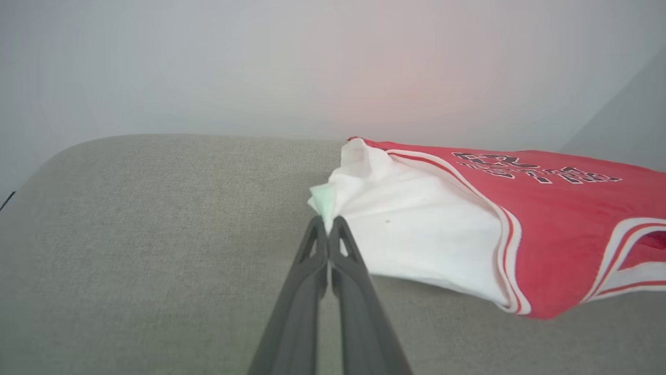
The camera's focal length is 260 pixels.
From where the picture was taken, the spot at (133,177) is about 26.0 cm away.
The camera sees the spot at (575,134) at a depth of 52.8 cm.
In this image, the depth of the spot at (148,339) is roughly 16.9 cm.
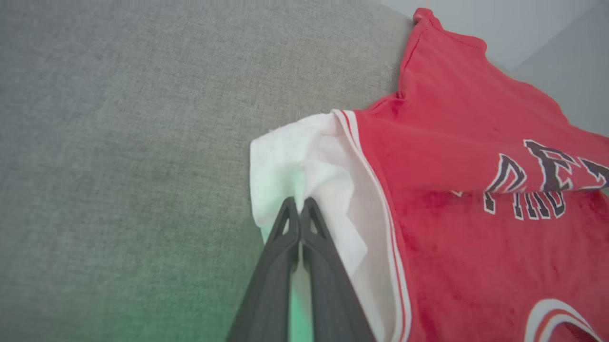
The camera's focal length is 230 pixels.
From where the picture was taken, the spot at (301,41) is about 17.0 cm away.
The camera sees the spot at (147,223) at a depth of 9.7 cm.
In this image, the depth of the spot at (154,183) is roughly 10.3 cm.
